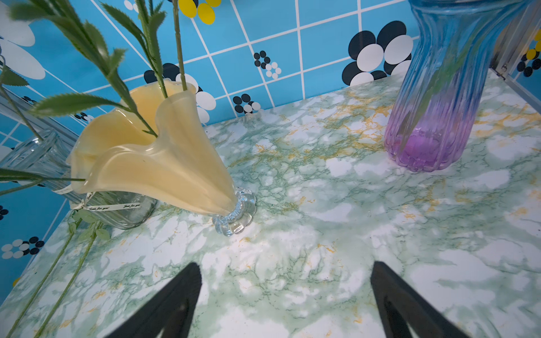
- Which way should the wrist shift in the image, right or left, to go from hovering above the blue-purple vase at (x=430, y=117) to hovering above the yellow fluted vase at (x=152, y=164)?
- left
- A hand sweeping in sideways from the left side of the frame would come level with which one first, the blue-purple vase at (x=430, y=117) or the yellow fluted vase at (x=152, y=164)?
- the yellow fluted vase
